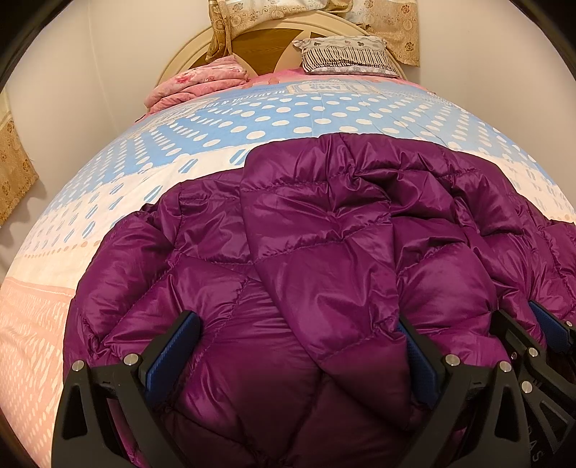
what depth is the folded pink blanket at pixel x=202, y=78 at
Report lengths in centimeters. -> 78.8
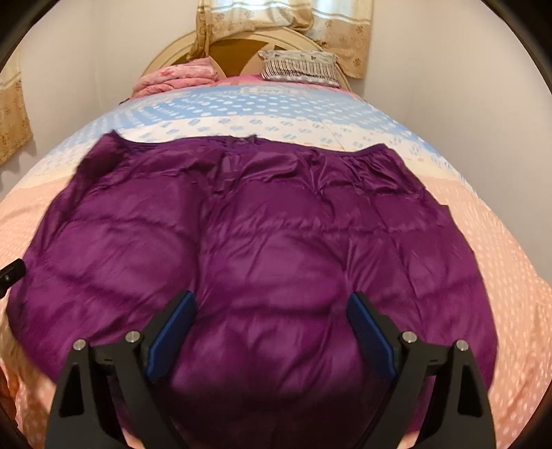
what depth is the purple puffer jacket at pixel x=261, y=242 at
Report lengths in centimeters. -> 11.8
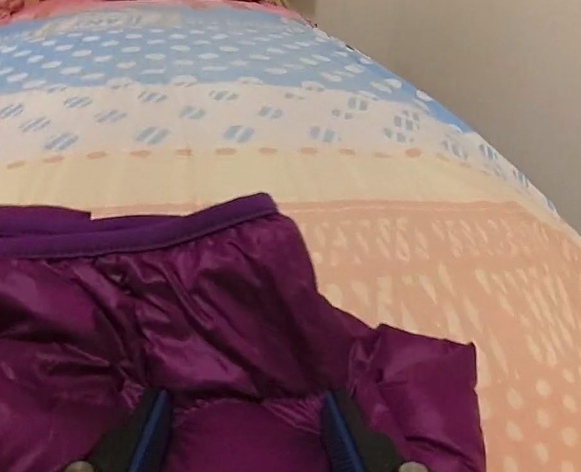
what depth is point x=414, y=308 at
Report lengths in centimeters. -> 17.7
